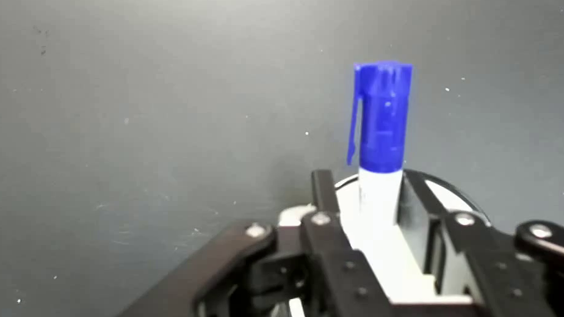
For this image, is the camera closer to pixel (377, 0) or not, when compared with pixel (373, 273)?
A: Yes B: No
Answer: B
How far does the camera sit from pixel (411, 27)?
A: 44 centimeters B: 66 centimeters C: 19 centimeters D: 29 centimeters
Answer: D
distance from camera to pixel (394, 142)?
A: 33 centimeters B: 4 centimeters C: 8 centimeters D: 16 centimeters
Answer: D
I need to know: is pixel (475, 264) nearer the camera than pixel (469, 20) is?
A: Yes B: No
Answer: A
